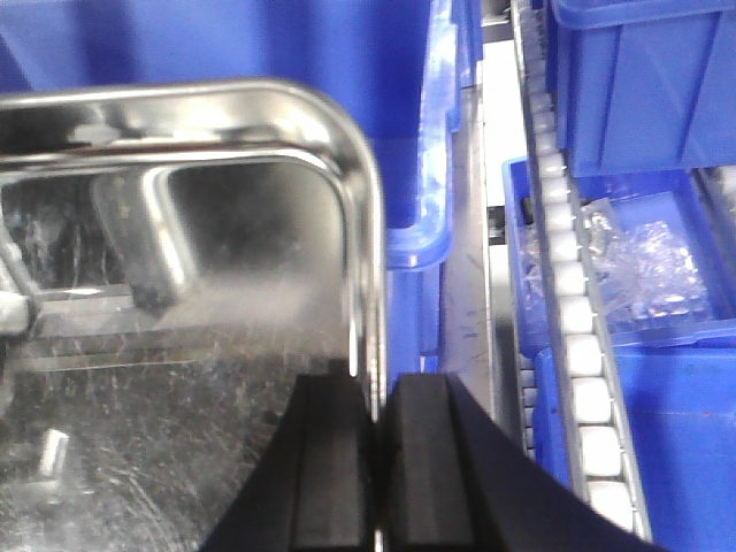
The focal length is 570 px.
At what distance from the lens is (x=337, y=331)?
16.9 centimetres

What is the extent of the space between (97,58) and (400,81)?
0.906 feet

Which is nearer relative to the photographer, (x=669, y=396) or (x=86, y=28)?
(x=86, y=28)

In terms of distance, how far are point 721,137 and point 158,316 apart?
47.6cm

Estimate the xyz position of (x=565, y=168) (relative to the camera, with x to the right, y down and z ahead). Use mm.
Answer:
(187, -84, 540)

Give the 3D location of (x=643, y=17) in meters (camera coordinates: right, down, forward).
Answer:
(0.196, -0.170, 0.407)

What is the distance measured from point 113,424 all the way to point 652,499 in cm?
79.8

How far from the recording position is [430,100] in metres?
0.478

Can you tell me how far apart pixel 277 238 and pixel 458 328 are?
0.861ft

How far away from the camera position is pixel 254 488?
8.2 cm

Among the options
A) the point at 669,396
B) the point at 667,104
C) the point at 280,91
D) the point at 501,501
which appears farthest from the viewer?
the point at 669,396

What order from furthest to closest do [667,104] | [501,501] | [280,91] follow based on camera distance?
[667,104] → [280,91] → [501,501]

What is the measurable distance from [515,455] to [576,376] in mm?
329

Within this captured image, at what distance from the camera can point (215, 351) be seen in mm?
164

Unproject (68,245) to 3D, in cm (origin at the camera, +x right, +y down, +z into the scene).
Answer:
(-9.3, -0.4, 17.9)

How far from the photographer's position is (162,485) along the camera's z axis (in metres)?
0.158

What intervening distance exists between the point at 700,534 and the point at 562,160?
0.538 meters

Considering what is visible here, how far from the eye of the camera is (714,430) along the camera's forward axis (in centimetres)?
81.3

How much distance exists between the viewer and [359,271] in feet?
0.556

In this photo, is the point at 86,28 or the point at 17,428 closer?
the point at 17,428

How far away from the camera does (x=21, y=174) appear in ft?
0.610

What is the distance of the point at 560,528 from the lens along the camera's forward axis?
0.224ft

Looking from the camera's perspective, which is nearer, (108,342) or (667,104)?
(108,342)
